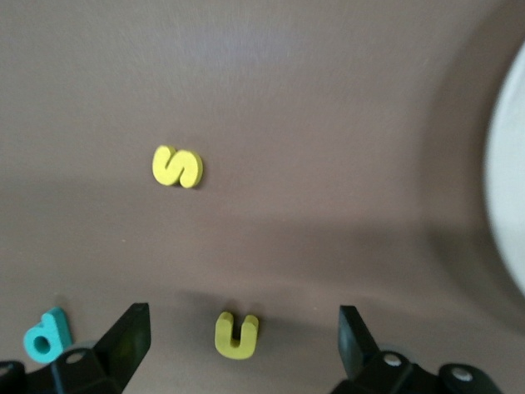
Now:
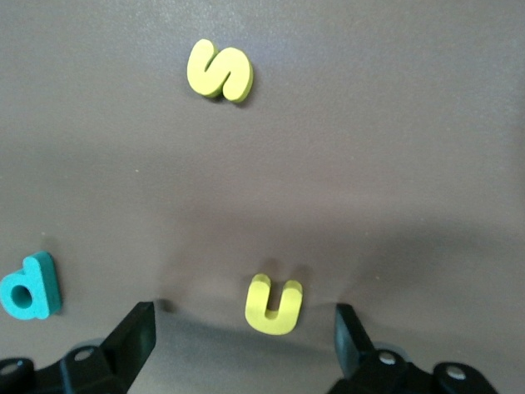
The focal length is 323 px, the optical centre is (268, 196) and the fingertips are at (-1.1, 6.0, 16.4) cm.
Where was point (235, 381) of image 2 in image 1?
out of view
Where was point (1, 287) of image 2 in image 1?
[26, 339]
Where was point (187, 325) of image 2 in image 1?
[173, 355]
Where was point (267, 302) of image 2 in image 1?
[232, 333]
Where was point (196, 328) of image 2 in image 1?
[181, 358]
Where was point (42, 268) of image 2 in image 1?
[57, 321]
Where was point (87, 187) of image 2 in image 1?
[87, 255]
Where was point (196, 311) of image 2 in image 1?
[179, 346]
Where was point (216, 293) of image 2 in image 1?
[193, 330]
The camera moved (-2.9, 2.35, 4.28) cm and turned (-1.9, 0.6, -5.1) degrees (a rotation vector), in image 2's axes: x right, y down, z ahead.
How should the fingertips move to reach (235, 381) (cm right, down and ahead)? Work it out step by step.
Match in image 1: out of view, so can't triangulate
Estimated depth ≈ 15.8 cm
Right of the camera = (x - centre x) · depth / focal length = (235 - 268) · 15.8 / 323 = -1.6 cm
Down from the camera = (y - centre y) · depth / focal length = (381 - 196) · 15.8 / 323 = 9.0 cm
Offset = (right, down, depth) - fingertips = (-1.6, 9.0, 15.8) - (-1.1, 6.0, 16.4) = (-0.5, 3.0, -0.6) cm
Between the fingers? no
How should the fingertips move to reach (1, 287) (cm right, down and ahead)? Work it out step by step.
Match in image 1: (26, 339)
Lens distortion: small
With the camera's turn undone = (26, 339) rotated by (1.9, -0.6, 5.1) degrees = (13, 306)
Shift in y = 306 - 287 = 19 px
Pixels from centre = 306 - 196 = 110 px
Depth = (focal length · move down - pixels from centre · move ahead) / shift = (323 · 2.35 - 110 · 4.28) / 19 = (759.05 - 470.8) / 19 = 288.25 / 19 = 15.2 cm
Right of the camera ≈ -12.7 cm
Down from the camera ≈ 4.4 cm
Offset = (right, down, depth) - fingertips = (-12.7, 4.4, 15.2) - (-1.1, 6.0, 16.4) = (-11.6, -1.6, -1.2) cm
Between the fingers? no
